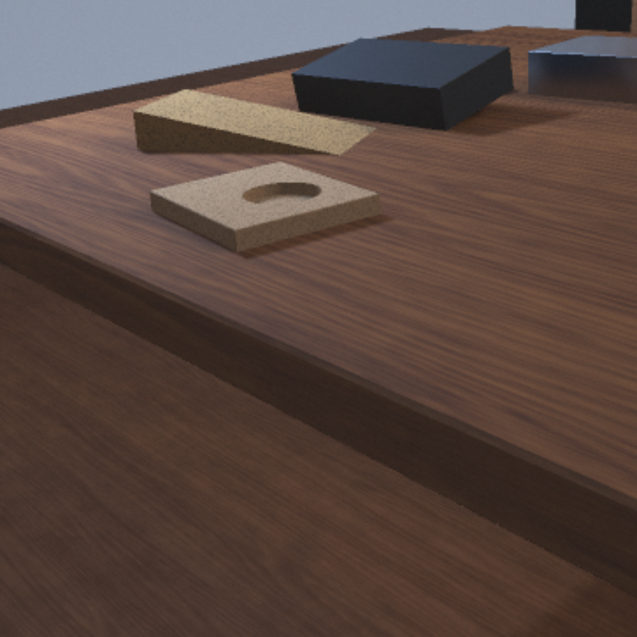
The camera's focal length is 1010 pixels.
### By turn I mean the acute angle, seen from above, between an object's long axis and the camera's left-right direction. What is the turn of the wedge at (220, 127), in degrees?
21

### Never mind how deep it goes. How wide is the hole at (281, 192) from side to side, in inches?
1.6

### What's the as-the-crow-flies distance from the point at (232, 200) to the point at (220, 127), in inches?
6.3

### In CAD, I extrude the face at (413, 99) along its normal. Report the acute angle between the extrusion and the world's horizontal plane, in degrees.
11

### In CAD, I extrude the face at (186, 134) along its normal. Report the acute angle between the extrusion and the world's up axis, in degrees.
90

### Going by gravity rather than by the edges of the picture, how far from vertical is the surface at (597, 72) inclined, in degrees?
0

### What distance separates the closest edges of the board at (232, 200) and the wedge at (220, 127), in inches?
2.3

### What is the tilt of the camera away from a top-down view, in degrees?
67

